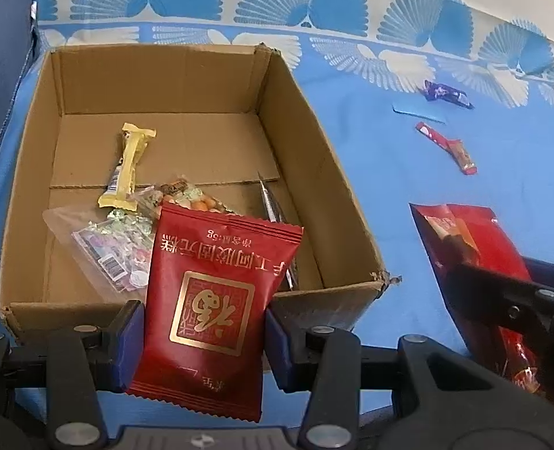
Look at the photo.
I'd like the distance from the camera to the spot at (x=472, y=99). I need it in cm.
Maybe 78.4 centimeters.
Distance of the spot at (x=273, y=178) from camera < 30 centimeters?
no
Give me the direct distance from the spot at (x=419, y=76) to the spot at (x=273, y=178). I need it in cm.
Somewhere around 47.6 centimeters.
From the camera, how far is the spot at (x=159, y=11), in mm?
It's about 674 millimeters away.
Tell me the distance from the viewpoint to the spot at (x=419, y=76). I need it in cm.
It's roughly 78.5 centimeters from the lens.
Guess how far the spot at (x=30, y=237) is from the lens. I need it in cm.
I'd estimate 31.7 centimeters.
